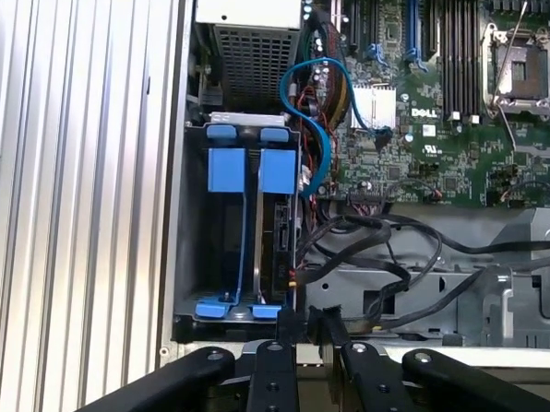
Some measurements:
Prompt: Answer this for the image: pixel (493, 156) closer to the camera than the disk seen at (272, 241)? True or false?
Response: False.

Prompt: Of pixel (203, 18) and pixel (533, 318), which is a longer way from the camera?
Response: pixel (533, 318)

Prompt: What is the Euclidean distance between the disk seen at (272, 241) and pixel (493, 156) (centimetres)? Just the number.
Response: 27.8

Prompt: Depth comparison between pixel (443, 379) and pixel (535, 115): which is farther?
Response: pixel (535, 115)

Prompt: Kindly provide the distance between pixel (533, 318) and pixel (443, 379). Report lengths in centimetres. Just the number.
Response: 24.2

